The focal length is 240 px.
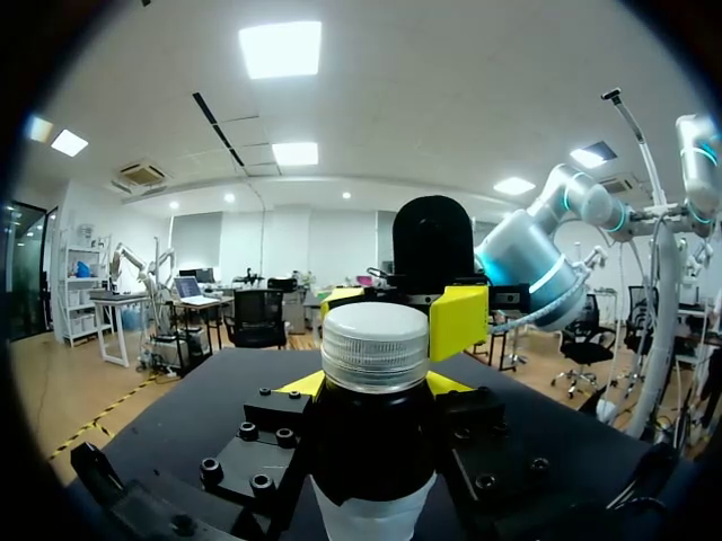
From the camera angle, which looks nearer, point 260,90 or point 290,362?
point 290,362

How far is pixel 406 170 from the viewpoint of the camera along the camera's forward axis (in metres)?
2.26

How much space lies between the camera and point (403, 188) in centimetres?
249.0

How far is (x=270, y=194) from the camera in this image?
2.44m

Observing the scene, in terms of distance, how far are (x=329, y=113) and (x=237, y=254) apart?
216.5 centimetres

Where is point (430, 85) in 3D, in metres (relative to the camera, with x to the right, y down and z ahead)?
(0.385, -1.215, 1.098)

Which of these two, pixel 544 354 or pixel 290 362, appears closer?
pixel 290 362

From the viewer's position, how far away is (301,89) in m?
1.12

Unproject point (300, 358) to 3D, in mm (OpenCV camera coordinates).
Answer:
(-171, 202, 560)

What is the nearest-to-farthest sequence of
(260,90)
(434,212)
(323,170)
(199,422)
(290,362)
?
1. (434,212)
2. (199,422)
3. (290,362)
4. (260,90)
5. (323,170)

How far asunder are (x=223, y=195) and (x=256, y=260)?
0.94 m

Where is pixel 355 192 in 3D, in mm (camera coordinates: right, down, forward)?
(-146, -974, 2572)

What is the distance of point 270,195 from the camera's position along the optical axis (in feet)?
8.16

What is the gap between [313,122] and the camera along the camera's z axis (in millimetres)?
1477

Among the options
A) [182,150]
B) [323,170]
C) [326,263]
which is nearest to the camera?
[182,150]

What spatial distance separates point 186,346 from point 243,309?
0.79 meters

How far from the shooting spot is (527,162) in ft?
5.91

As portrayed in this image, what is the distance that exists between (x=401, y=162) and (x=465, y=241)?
222.5 centimetres

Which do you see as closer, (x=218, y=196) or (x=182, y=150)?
(x=182, y=150)

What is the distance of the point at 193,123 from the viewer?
3.797 ft

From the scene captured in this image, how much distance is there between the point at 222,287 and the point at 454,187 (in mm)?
2939

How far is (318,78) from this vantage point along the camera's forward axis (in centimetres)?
104.2

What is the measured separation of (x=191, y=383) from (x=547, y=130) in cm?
248.4
